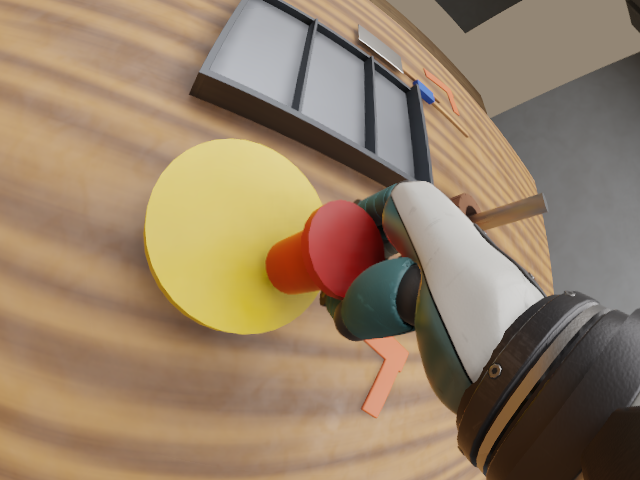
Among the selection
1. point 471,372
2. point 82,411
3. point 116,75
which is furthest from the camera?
point 116,75

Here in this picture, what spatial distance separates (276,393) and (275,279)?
12.9 cm

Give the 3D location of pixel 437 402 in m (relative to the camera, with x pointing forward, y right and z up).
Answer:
(0.366, 0.170, -0.235)

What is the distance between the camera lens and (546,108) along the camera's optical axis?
2997mm

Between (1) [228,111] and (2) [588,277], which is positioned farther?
(2) [588,277]

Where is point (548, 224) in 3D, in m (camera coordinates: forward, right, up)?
(2.818, 2.704, 0.183)

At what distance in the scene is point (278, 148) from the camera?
0.301m

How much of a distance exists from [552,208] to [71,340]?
399.3 centimetres

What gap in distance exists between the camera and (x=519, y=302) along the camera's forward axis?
66 millimetres

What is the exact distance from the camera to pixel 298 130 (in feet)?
0.983

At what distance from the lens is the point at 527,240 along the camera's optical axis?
82.9 cm

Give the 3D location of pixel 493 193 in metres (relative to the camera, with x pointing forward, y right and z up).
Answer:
(0.686, 0.454, 0.122)

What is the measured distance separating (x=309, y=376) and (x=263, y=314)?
0.116m

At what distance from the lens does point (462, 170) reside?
22.94 inches

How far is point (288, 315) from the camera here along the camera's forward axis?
0.193 meters

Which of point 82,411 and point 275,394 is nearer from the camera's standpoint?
point 82,411

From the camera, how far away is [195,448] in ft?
0.599

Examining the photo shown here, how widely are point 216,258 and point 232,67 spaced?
230 millimetres

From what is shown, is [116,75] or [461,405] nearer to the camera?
[461,405]

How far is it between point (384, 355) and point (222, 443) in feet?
0.652

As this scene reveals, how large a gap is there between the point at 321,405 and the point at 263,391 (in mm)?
65

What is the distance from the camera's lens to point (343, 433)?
0.266 meters

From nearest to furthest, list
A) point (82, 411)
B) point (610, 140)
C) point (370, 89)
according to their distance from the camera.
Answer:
point (82, 411), point (370, 89), point (610, 140)
